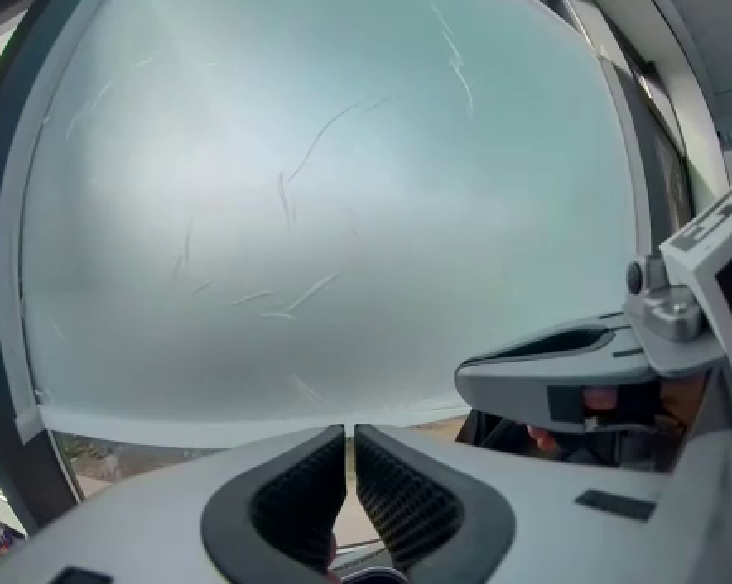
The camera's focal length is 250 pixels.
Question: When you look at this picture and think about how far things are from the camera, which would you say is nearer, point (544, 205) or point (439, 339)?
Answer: That would be point (439, 339).

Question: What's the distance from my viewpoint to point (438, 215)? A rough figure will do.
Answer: 39 cm, roughly.

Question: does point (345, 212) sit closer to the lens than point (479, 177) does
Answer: Yes

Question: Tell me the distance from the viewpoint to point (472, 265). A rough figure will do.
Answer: Looks like 42 cm.

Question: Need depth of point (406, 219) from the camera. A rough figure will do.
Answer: I'd estimate 38 cm.

